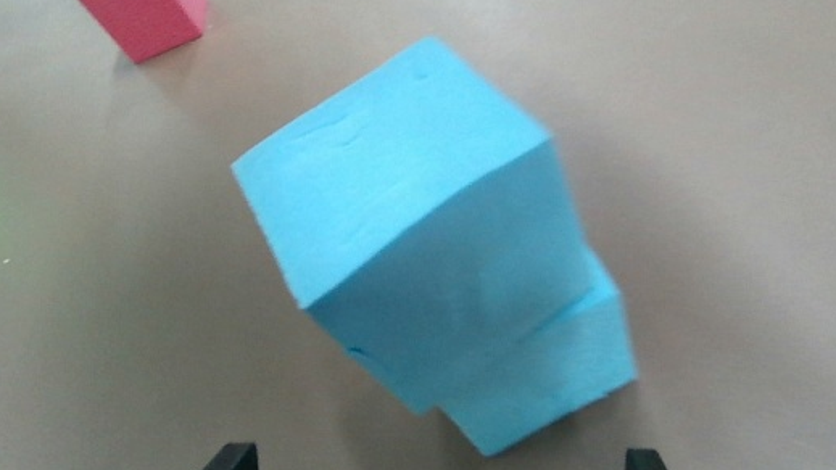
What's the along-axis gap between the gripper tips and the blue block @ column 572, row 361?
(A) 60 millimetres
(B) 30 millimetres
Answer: B
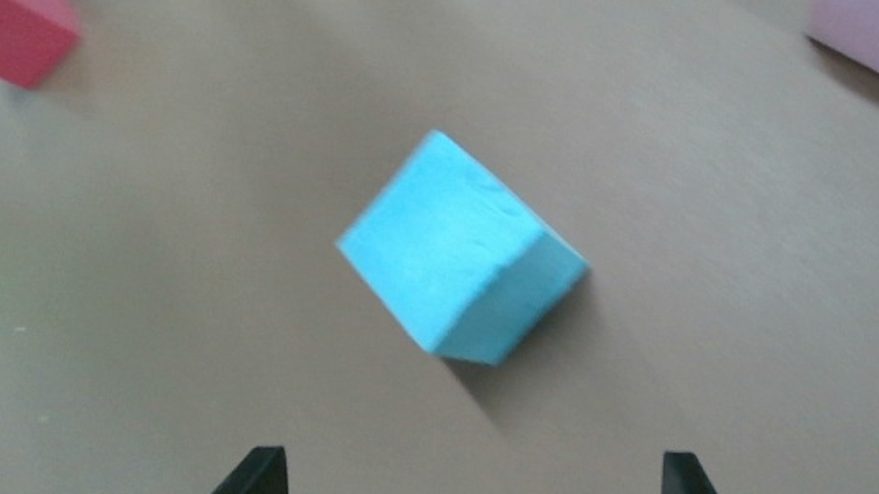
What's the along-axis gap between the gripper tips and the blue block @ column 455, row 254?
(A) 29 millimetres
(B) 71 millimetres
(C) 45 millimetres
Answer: B
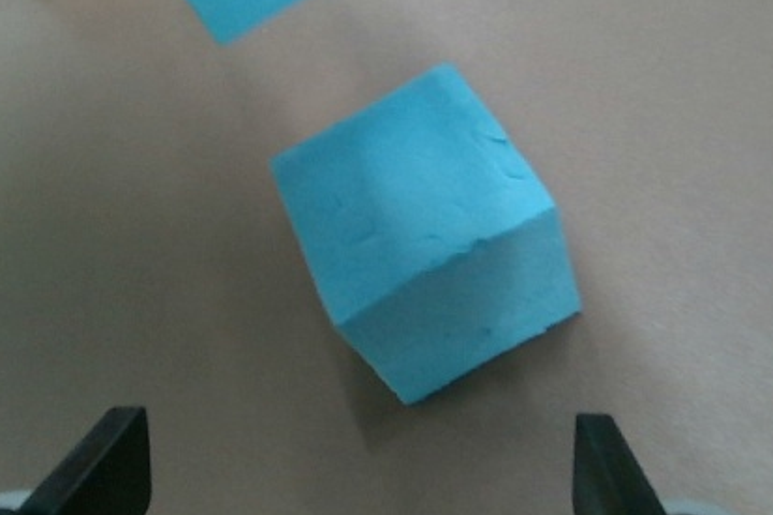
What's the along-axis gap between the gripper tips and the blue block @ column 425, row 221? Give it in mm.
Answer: 23 millimetres.
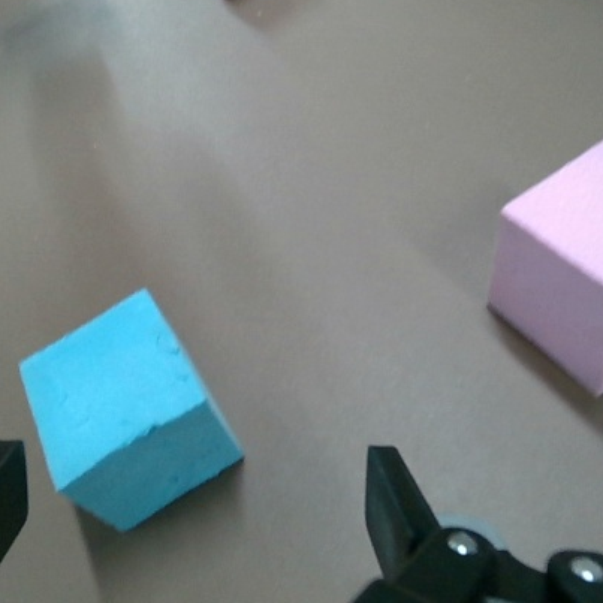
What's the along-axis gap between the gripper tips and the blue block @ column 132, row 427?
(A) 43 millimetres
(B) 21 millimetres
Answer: A
